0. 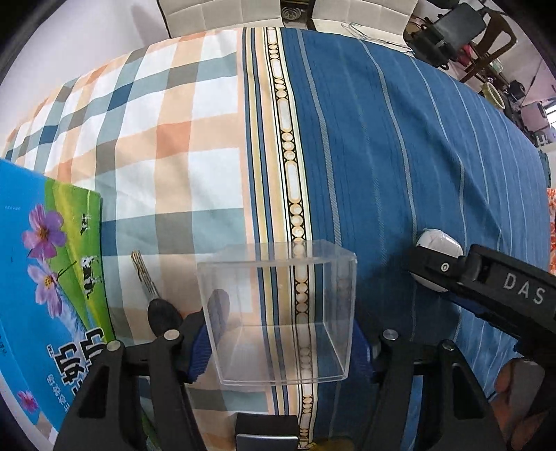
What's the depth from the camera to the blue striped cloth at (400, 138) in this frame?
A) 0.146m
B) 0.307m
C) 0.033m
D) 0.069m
A)
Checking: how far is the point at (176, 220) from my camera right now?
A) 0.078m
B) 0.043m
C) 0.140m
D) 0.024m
C)
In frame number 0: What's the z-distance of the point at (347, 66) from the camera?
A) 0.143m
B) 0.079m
A)
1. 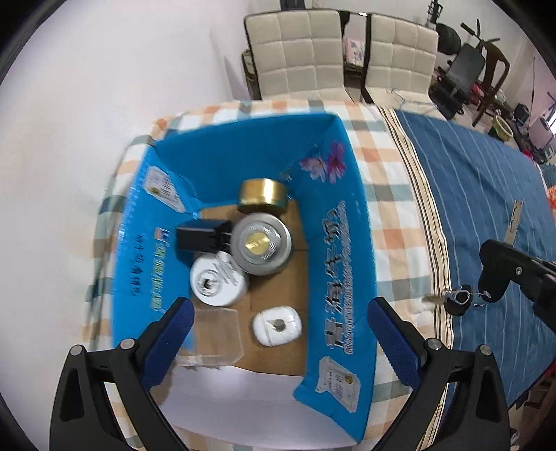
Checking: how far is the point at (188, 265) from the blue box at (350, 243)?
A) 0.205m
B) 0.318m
A)
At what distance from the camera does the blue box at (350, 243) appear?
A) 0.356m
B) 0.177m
B)
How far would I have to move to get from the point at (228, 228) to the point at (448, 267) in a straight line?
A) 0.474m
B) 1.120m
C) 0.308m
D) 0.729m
C)
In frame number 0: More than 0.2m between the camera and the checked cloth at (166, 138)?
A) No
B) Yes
A)
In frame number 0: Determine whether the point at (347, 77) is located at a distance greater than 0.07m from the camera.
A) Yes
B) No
A)
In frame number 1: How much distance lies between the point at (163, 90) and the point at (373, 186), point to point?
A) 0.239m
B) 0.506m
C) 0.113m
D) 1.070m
B)
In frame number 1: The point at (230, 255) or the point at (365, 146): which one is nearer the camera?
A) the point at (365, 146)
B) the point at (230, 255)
B)
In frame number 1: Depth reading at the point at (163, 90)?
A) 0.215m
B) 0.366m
B)
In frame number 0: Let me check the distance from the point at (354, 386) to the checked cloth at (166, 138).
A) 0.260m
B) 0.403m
A)
